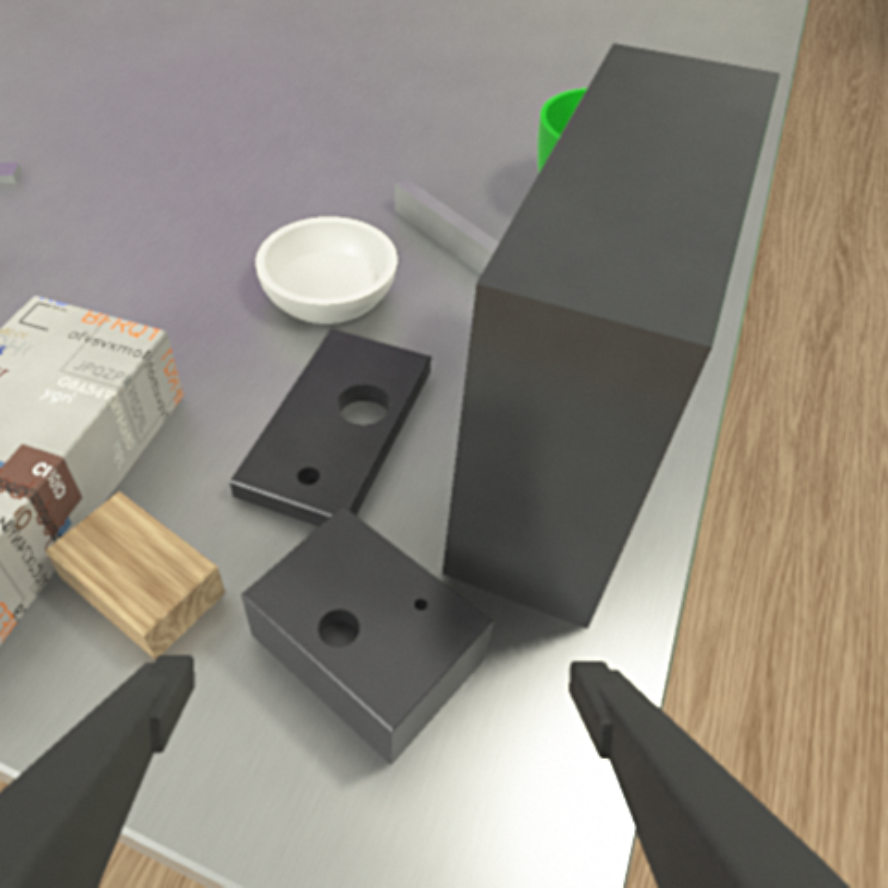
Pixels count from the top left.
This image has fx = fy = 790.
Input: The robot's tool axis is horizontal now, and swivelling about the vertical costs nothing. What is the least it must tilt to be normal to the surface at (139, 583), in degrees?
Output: Approximately 90 deg.
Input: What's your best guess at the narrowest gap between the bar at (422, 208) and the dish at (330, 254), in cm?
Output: Approximately 3.9 cm.
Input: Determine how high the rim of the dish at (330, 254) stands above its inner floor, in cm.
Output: Approximately 1.7 cm.
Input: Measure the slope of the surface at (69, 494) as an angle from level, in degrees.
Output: Approximately 90 deg.
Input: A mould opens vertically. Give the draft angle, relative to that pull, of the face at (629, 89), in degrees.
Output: Approximately 90 deg.
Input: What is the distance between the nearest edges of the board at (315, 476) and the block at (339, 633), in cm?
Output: Approximately 0.7 cm.
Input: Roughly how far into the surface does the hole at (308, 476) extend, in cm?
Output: Approximately 0.9 cm.
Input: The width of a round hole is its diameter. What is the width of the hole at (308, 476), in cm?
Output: Approximately 1.0 cm.
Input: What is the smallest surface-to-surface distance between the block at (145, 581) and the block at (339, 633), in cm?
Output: Approximately 2.1 cm.
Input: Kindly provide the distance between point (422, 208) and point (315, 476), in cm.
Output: Approximately 20.2 cm.
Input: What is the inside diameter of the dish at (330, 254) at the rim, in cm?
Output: Approximately 6.8 cm.
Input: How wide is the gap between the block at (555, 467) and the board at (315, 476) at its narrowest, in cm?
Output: Approximately 4.5 cm.
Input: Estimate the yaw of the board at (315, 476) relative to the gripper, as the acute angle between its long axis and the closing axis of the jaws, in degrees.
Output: Approximately 69 deg.
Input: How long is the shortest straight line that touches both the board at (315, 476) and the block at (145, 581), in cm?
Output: Approximately 3.7 cm.
